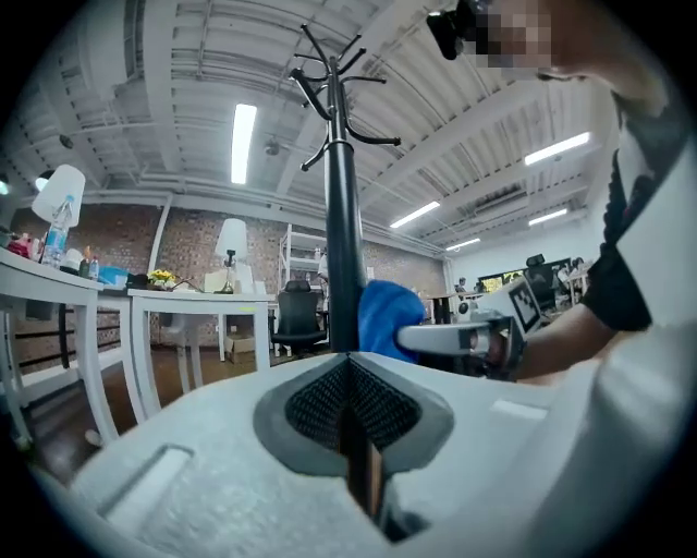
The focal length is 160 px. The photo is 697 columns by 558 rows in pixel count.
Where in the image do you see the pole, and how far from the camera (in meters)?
(344, 250), 0.203 meters

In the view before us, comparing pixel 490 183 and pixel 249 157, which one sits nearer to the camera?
pixel 249 157

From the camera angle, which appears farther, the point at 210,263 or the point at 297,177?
the point at 297,177

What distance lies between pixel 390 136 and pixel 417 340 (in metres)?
2.874

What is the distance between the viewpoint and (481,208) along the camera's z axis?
344.4 cm

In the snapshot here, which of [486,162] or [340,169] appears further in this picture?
[486,162]

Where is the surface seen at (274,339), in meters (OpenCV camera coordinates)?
(-0.680, 0.605, 1.379)

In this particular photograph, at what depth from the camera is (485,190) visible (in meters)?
2.690

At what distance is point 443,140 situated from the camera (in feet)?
5.754

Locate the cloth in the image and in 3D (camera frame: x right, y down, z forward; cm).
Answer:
(387, 316), at (4.3, 4.8, 17.8)

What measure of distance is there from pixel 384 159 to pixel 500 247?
16.923 ft

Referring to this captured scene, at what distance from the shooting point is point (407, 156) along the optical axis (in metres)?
2.283

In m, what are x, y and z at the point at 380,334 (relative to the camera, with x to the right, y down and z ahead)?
(0.035, 0.067, 0.174)

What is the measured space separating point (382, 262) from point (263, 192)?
11.452 feet

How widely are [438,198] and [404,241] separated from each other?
185.9cm

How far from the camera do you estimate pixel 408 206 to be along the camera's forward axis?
3.890m

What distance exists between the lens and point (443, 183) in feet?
9.836

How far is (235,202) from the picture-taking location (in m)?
2.643

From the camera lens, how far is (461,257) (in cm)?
563.5
